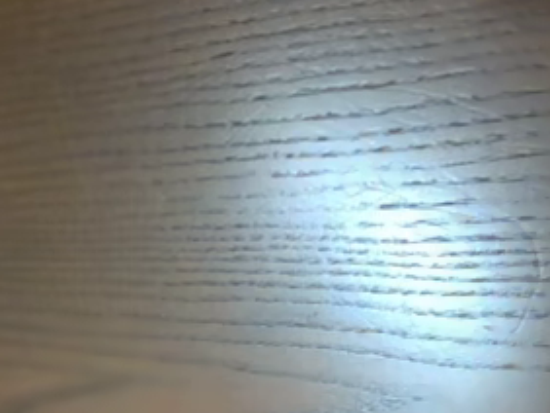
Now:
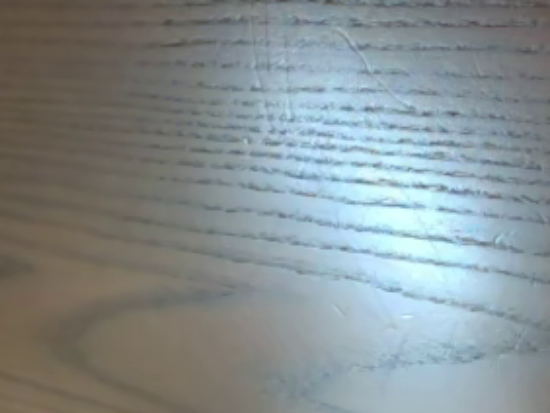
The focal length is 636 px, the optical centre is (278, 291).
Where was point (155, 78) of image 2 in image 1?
[14, 218]
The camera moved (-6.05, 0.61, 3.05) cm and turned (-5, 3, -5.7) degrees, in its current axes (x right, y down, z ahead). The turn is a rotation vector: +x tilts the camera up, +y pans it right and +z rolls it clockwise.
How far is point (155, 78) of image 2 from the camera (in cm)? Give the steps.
Same point in image 1: (14, 218)
Lens distortion: small
Corrected for the turn = (14, 218) rotated by (5, -3, 5.7) degrees = (-19, 130)
Shift in x = -19 - 155 = -174 px
Pixels from centre = -19 - 278 = -297 px
Depth = (focal length · move right - pixels from centre · move ahead) / shift = (636 · (-6.05) - (-297) · 3.05) / (-174) = (-3847.8 - (-905.85)) / (-174) = -2941.95 / (-174) = 16.9 cm
